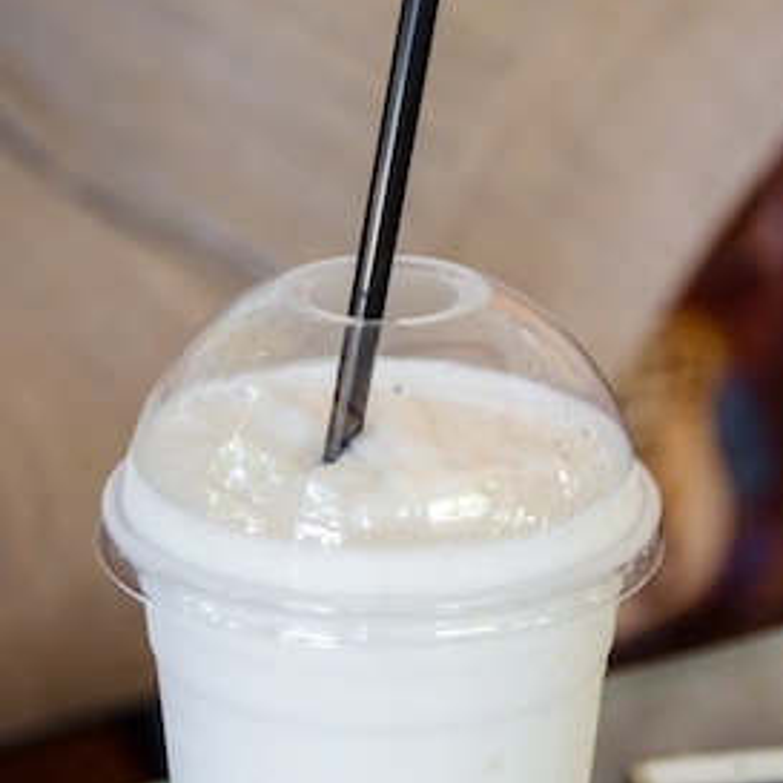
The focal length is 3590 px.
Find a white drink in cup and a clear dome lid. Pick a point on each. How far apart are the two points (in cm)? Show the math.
White drink in cup: at (380, 695), depth ≈ 62.4 cm
Clear dome lid: at (414, 468), depth ≈ 63.3 cm
Gap in the image plane ≈ 4.0 cm
Depth gap = 63.3 - 62.4 = 0.9 cm
Distance = sqrt(gap in the image plane^2 + depth gap^2) = sqrt(4.0^2 + 0.9^2) = 4.1 cm
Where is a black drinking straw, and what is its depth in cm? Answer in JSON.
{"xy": [408, 73], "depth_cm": 63.3}
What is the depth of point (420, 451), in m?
0.637
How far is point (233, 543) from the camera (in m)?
0.622
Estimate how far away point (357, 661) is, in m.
0.620
